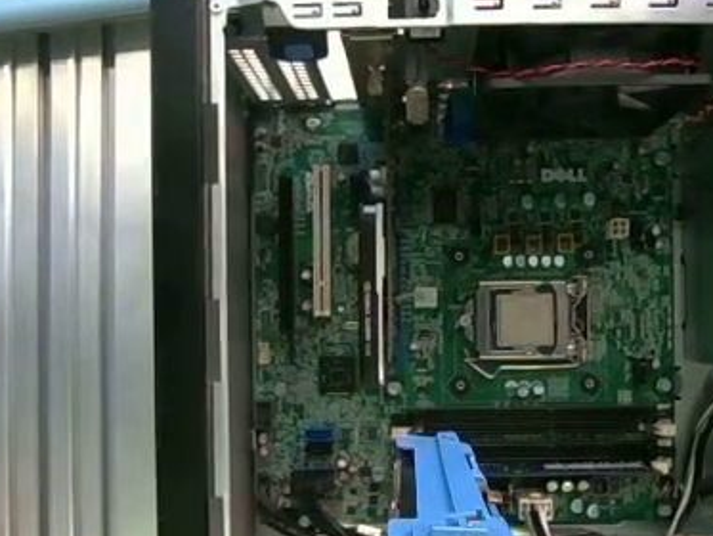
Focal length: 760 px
| camera proximity point 236,242 vs point 192,355 | point 192,355 |
| point 524,393 depth estimate | 42.5 cm |
| measured depth of point 664,274 | 43.0 cm |
| point 691,236 depth from viewpoint | 42.8 cm |
